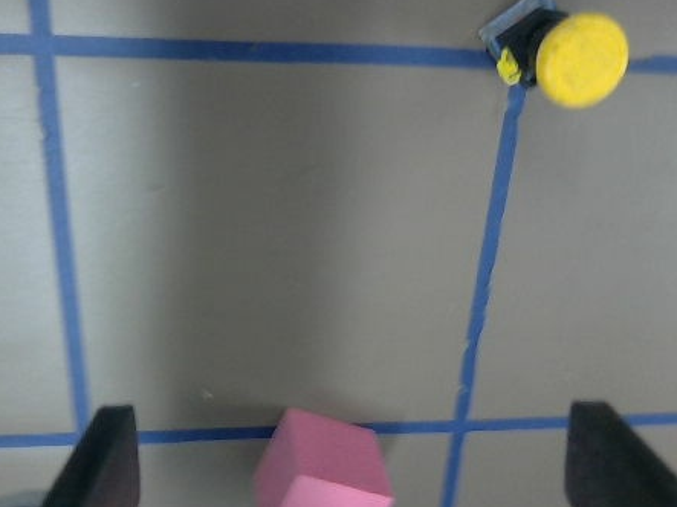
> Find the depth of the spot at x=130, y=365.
41.6 centimeters
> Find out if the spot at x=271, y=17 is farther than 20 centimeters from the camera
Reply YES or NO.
YES
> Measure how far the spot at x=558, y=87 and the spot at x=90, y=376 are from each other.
29.8 centimeters
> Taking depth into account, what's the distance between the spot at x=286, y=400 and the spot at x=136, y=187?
16.3 centimeters
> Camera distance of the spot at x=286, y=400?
44.4 centimeters
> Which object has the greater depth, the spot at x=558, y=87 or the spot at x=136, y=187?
the spot at x=136, y=187
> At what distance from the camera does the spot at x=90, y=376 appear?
41.5 centimeters
